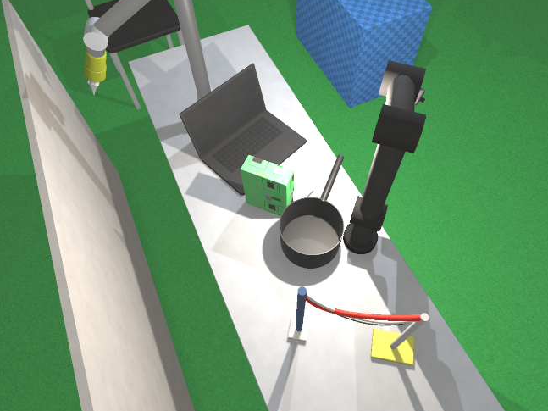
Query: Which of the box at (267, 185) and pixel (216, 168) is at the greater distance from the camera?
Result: pixel (216, 168)
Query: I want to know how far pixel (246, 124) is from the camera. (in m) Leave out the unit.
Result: 1.59
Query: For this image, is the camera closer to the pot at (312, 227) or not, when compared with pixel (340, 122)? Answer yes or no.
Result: Yes
